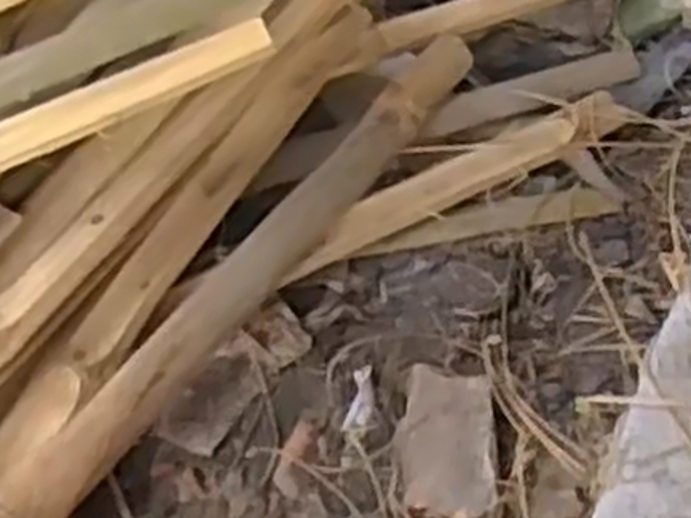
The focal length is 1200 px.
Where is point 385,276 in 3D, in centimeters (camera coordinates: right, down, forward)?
(3.3, 1.3, 94.6)

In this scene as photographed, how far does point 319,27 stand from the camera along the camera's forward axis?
90.9cm

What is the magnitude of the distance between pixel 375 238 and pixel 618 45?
0.340 meters

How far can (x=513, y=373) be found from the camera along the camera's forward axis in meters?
0.875

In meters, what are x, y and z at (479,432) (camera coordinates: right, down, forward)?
(0.095, 0.120, 0.835)

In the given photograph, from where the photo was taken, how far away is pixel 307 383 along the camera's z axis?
2.899 ft

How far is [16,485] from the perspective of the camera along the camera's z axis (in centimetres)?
78.0

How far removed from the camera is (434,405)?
2.802 feet

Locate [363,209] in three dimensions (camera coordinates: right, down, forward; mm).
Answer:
(15, -39, 931)

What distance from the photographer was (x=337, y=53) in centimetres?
96.5

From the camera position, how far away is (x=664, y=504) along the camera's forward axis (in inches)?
28.49

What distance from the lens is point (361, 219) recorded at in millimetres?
928

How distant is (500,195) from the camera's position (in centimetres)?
94.9

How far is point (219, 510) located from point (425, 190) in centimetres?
28.2

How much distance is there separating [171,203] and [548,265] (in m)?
0.289
